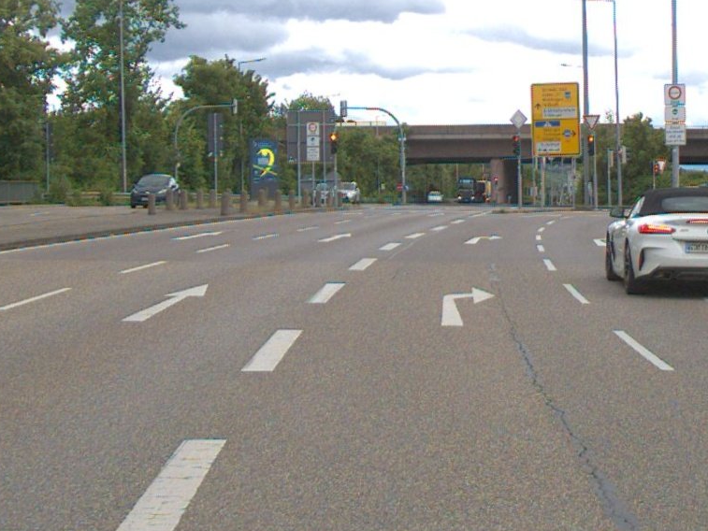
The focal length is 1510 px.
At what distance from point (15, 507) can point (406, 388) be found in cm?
416

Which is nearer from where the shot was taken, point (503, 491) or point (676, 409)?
point (503, 491)

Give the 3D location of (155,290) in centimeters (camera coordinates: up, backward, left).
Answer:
(-29, -1955, 250)

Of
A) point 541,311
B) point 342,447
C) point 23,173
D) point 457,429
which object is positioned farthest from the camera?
point 23,173

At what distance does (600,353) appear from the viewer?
41.9 ft

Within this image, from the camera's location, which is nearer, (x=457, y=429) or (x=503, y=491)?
(x=503, y=491)

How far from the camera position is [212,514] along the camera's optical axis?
6.91 meters

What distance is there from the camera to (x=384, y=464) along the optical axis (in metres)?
8.03

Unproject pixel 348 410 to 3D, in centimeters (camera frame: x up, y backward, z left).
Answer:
(-88, -972, 3)

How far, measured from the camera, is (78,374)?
455 inches

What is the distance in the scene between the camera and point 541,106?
69341 millimetres

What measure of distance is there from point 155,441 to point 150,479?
1.03 m

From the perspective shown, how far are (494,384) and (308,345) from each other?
300 cm

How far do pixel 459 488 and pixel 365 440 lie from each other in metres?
1.36

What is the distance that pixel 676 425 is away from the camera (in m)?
9.01

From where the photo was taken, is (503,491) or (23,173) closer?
(503,491)

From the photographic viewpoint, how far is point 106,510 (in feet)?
23.1

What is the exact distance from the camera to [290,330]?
1467 centimetres

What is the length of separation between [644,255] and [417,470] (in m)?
10.5

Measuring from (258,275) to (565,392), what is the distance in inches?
472

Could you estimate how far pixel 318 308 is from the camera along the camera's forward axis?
16.7 metres

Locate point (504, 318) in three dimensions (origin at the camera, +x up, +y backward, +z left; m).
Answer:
(-0.53, -15.86, -1.58)

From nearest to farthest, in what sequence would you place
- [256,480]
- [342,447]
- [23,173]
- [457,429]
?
[256,480] < [342,447] < [457,429] < [23,173]
